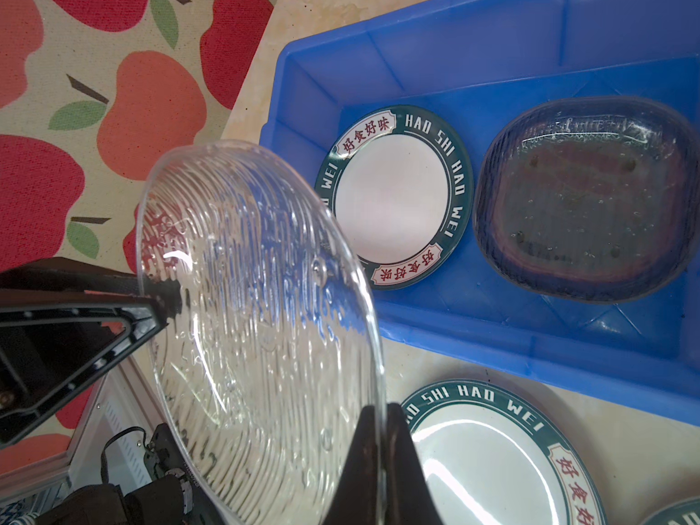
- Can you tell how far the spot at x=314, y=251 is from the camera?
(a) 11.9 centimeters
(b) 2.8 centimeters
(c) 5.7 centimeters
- a
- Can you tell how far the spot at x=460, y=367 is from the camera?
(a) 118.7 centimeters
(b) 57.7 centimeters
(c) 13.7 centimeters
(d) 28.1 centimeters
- d
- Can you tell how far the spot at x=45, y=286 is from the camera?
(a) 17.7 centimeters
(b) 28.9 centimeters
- a
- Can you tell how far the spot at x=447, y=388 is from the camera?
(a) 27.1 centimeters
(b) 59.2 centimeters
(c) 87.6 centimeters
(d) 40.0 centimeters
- a
